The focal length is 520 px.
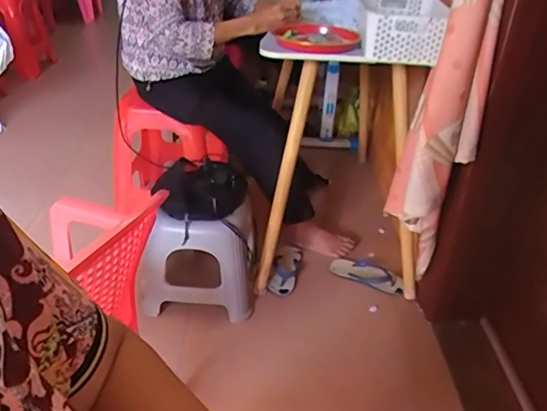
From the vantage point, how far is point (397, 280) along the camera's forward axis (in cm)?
162.1

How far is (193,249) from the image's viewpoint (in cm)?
135.4

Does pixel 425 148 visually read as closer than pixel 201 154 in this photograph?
Yes

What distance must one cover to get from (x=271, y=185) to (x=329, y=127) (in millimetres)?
936

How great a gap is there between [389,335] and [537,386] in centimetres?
41.7

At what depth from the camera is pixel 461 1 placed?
1.027 m

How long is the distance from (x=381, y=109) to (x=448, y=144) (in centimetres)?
94.1

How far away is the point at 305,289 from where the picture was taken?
1.681 m

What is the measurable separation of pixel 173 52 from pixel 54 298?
122.2 cm

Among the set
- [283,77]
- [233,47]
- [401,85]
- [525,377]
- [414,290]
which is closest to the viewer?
[401,85]

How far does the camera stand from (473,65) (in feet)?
3.346

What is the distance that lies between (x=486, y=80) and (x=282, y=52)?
0.479 m

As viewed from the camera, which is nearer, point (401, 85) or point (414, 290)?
point (401, 85)

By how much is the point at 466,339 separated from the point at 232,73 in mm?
1070

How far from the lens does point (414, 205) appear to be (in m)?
1.232

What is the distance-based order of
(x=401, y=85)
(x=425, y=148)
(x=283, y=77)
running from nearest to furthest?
1. (x=425, y=148)
2. (x=401, y=85)
3. (x=283, y=77)

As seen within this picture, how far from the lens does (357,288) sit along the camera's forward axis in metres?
1.616

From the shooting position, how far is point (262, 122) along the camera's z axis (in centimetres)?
150.5

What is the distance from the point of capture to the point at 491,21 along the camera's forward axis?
1076mm

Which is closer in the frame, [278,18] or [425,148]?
[425,148]

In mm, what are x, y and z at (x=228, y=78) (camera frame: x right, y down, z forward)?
(-134, -378, 1533)

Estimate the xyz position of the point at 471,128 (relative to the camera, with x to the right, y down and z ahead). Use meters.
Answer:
(0.446, -0.173, 1.163)

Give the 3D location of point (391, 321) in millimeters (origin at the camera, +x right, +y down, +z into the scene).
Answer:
(356, 350, 1551)
